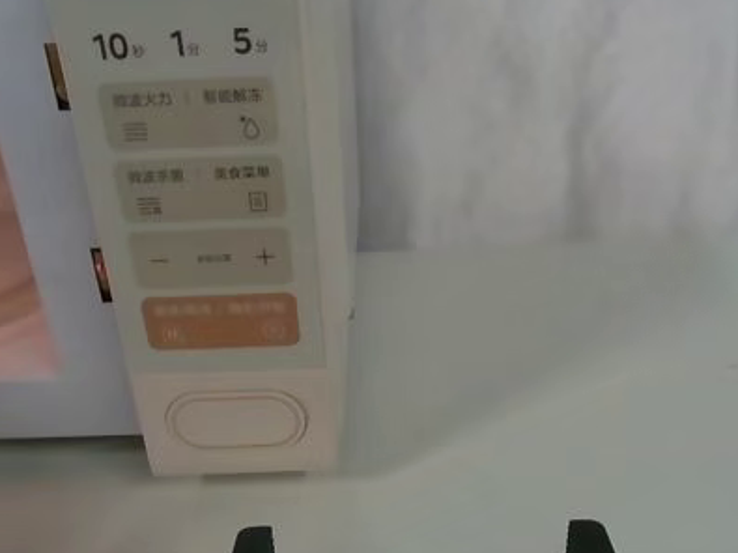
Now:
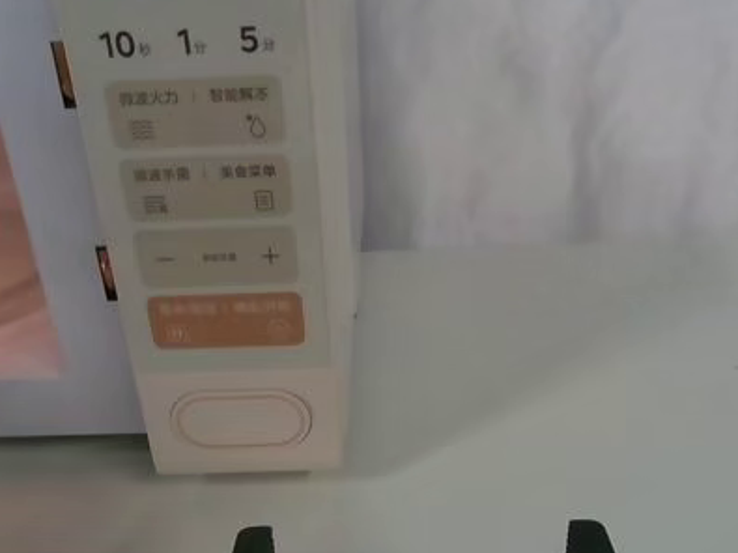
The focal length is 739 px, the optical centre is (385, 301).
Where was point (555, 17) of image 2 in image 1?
[550, 17]
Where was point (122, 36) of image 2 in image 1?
[115, 38]
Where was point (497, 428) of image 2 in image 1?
[493, 428]
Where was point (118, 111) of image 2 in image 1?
[112, 113]
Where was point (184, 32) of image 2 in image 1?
[177, 34]
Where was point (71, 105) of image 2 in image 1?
[65, 107]
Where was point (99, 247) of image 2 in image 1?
[94, 249]
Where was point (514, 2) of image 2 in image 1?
[509, 2]
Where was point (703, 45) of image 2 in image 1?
[697, 45]
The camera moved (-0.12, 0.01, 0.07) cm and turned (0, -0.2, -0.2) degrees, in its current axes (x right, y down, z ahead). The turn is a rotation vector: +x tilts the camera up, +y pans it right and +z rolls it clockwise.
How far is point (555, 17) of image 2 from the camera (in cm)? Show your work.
In image 1: (550, 17)
Lens distortion: small
Corrected for the turn = (550, 17) rotated by (0, 0.2, 0.2) degrees = (554, 17)
Parallax in x = 554 − 555 = -1 px, too small to triangulate
Depth ≈ 56.2 cm
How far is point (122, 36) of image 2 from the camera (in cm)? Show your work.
In image 1: (115, 38)
Lens distortion: small
Corrected for the turn = (115, 38) rotated by (0, 0.2, 0.2) degrees = (119, 37)
Parallax in x = 119 − 122 = -3 px, too small to triangulate
Depth ≈ 23.3 cm
